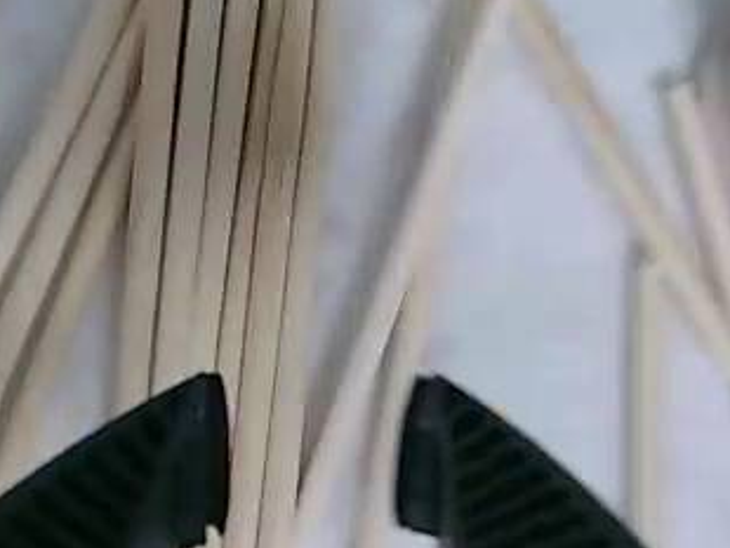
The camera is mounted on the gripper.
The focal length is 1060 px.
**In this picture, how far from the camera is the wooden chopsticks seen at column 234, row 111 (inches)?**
Seen from the camera, the wooden chopsticks seen at column 234, row 111 lies at a depth of 6.8 in.

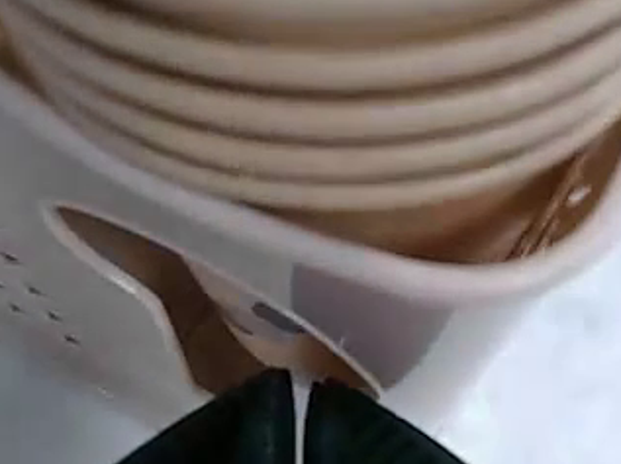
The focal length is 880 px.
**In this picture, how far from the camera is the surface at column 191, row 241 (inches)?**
Seen from the camera, the surface at column 191, row 241 lies at a depth of 4.3 in.

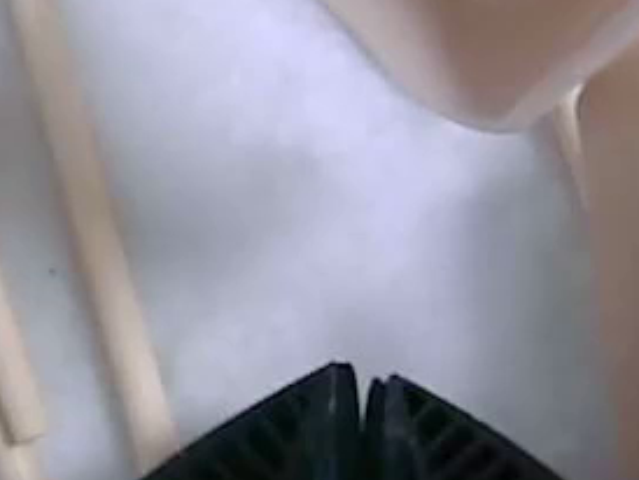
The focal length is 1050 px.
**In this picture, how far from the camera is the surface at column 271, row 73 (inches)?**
Seen from the camera, the surface at column 271, row 73 lies at a depth of 5.8 in.

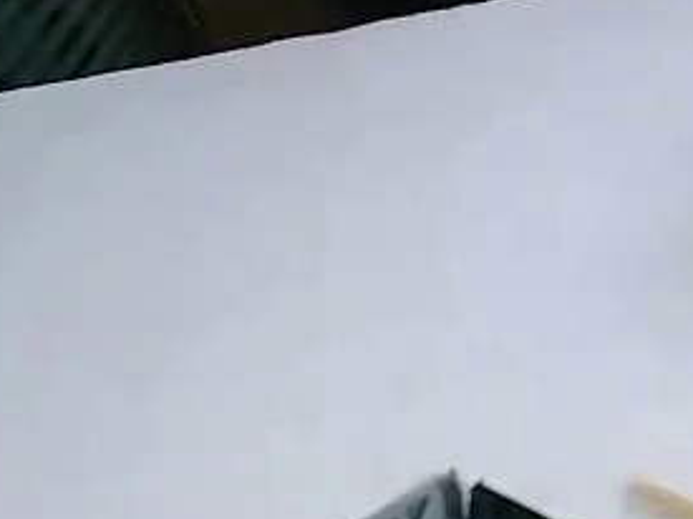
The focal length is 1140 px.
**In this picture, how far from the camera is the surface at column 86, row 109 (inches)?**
Seen from the camera, the surface at column 86, row 109 lies at a depth of 20.5 in.

